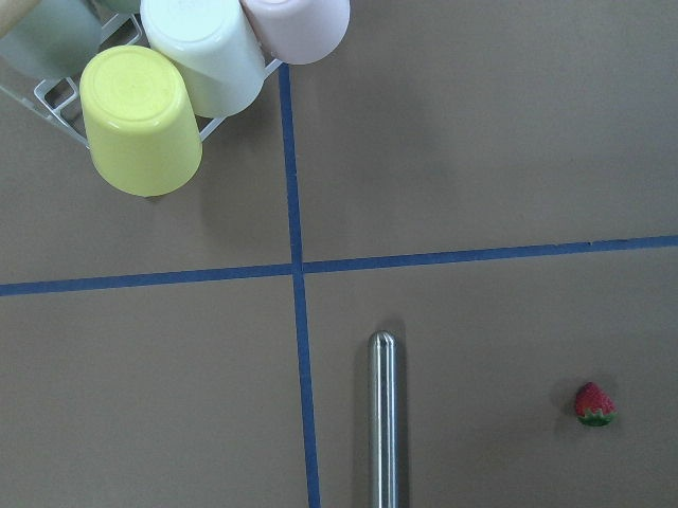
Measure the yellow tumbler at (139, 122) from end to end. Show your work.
Actual size ≈ 9.8 cm
Endpoints: (122, 46), (156, 195)
Apparent size = sqrt((156 - 122)^2 + (195 - 46)^2) = 153 px
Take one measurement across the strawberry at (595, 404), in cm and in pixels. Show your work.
Actual size ≈ 2.9 cm
Endpoints: (579, 418), (606, 396)
Apparent size = sqrt((606 - 579)^2 + (418 - 396)^2) = 35 px
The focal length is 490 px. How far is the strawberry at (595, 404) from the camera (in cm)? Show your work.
Depth = focal length * actual size / apparent size = 490 * 2.9 / 35 = 40.6 cm
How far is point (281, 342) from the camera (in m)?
0.43
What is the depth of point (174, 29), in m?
0.28
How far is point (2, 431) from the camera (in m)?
0.41
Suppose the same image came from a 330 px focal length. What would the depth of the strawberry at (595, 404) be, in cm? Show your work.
Depth = focal length * actual size / apparent size = 330 * 2.9 / 35 = 27.3 cm
